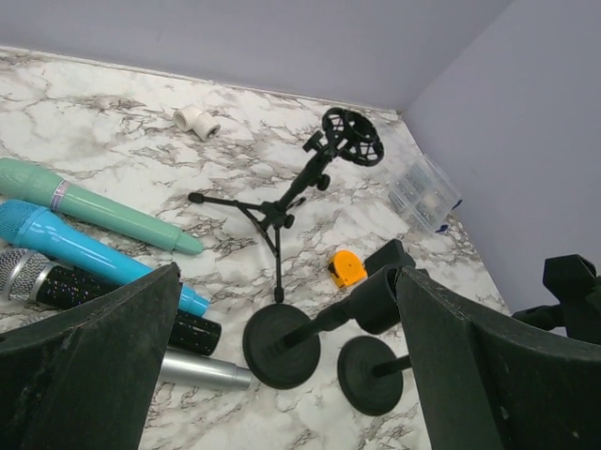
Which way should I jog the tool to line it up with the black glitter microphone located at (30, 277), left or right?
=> left
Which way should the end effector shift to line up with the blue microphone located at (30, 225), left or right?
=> left
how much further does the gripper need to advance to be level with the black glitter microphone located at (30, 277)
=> 4.1 in
